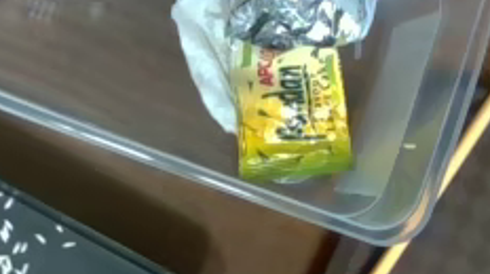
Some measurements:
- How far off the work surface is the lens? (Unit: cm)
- 36 cm
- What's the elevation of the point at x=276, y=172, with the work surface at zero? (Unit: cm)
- 2 cm
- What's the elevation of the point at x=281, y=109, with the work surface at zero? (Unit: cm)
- 3 cm
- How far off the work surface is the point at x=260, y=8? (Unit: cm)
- 8 cm
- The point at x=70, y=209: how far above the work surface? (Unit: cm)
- 0 cm
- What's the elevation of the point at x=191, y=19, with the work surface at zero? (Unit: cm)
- 2 cm
